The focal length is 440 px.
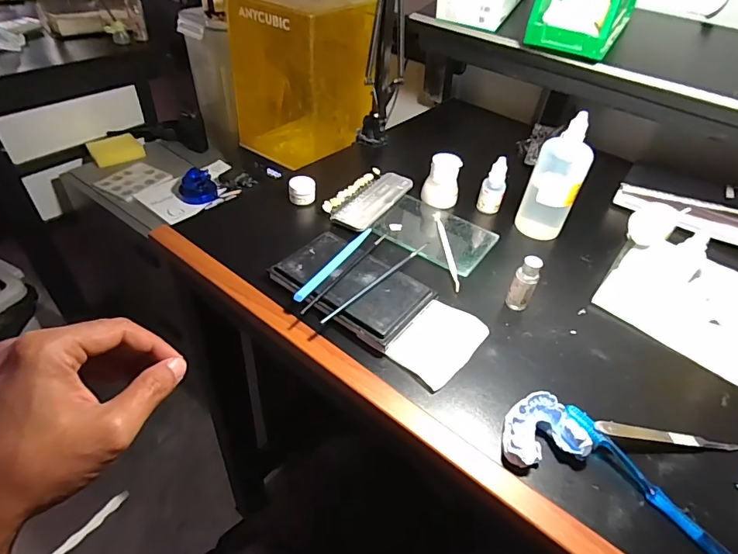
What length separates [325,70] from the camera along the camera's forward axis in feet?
2.430

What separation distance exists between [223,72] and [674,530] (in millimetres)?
1009

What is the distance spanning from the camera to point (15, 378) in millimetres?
229

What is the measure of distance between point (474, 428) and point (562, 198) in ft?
1.030

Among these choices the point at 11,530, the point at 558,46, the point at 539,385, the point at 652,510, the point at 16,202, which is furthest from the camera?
the point at 16,202

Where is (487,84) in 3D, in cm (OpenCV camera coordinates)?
(24.2, -39.0, 88.1)

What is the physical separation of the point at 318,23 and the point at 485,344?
558mm

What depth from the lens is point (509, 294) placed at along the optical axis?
0.461 m

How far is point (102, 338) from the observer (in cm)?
26.2

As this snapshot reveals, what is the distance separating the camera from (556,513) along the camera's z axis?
312 mm

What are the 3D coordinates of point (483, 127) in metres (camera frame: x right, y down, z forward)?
(0.238, -0.309, 0.897)

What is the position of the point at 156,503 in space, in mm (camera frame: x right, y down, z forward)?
(-490, 524, 1022)

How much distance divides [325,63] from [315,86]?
1.65 inches

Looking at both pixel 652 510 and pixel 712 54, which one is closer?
pixel 652 510

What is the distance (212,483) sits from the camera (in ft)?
3.399

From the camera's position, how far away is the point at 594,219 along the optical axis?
0.650 meters

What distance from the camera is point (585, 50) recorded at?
1.782 feet

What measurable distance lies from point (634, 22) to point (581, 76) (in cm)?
21.5

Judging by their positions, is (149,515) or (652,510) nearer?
(652,510)

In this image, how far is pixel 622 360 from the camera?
0.426 m

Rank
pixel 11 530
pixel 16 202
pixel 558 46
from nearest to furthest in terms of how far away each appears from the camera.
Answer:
1. pixel 11 530
2. pixel 558 46
3. pixel 16 202

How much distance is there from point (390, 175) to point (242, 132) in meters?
0.428

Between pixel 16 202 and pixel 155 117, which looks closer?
pixel 16 202
